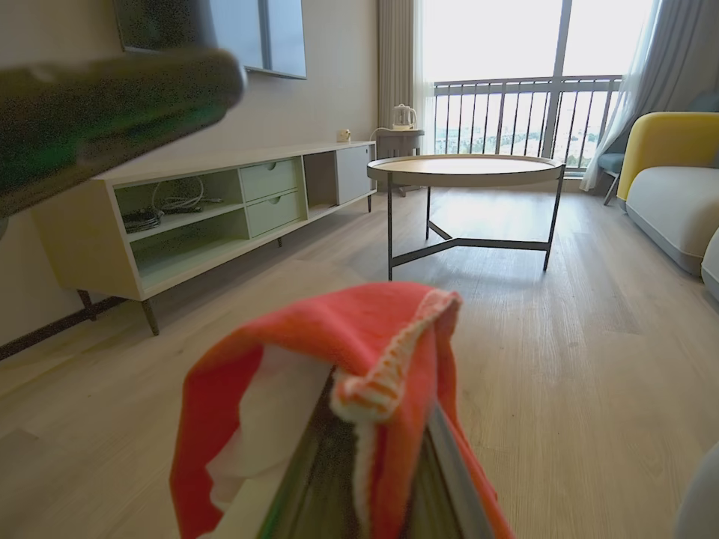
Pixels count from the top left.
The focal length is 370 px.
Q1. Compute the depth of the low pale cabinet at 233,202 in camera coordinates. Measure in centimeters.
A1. 156.4 cm

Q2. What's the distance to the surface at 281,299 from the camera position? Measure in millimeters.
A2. 1488 mm

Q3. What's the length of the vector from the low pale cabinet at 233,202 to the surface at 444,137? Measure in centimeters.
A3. 267.2 cm

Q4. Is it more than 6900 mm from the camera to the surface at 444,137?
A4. no

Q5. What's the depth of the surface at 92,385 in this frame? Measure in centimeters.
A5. 105.5 cm

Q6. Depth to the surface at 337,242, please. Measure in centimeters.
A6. 214.5 cm

